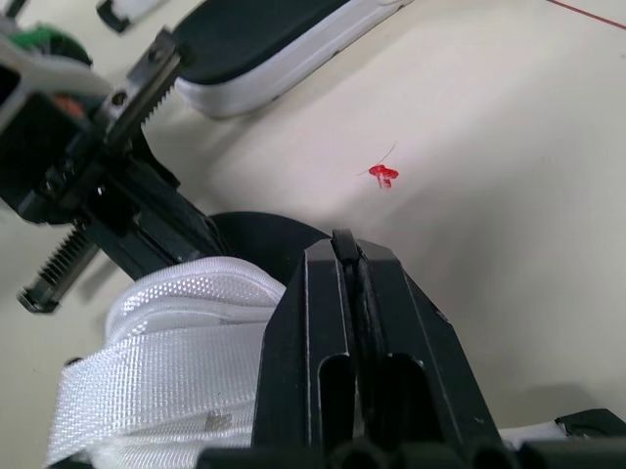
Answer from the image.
Judging by eye, the point at (497, 250) is 0.136 meters from the camera.
From where the picture was taken, the point at (355, 145) is about 0.171 meters away.
From the viewpoint of this photo, the point at (406, 284) is 0.072 meters away.
In camera coordinates, the point at (163, 291) has a depth of 0.102 meters.
